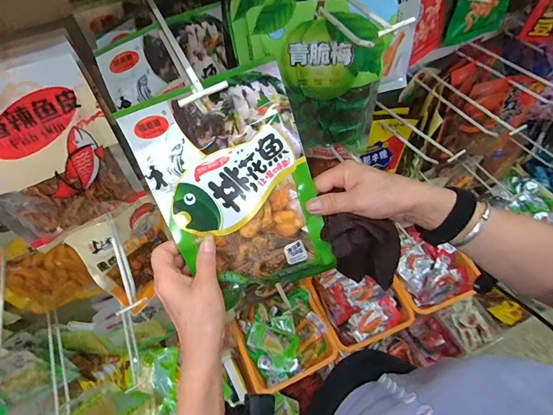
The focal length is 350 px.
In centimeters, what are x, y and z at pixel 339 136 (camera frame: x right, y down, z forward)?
(10.1, -11.4, 55.6)

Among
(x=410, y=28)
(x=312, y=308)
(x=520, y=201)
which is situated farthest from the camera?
(x=520, y=201)

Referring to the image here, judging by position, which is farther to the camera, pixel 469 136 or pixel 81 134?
pixel 469 136

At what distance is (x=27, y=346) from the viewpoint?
0.817 metres

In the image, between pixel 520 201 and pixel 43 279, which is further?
pixel 520 201

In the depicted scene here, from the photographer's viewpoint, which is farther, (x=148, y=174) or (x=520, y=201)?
(x=520, y=201)

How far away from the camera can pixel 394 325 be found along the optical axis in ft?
3.974

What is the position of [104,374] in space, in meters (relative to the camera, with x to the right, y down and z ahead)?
(-0.547, 0.530, 1.098)

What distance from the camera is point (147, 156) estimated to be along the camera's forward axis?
1.204ft

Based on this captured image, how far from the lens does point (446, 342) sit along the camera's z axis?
1.272 m

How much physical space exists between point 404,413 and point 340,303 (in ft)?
3.235

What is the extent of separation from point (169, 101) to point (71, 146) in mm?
155

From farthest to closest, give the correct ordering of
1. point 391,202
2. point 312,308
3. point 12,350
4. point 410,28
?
point 312,308
point 12,350
point 410,28
point 391,202

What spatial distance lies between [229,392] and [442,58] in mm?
1123

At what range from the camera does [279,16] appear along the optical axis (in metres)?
0.421

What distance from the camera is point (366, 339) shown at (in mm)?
1197

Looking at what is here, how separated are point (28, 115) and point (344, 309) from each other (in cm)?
110.1

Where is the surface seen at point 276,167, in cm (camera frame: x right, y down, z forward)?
(-0.1, -4.3, 36.4)

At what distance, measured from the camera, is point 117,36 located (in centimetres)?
40.2

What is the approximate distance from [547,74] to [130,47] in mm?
946

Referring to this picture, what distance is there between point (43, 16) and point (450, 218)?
559 mm

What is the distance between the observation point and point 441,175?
105.6 cm

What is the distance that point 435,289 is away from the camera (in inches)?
50.94
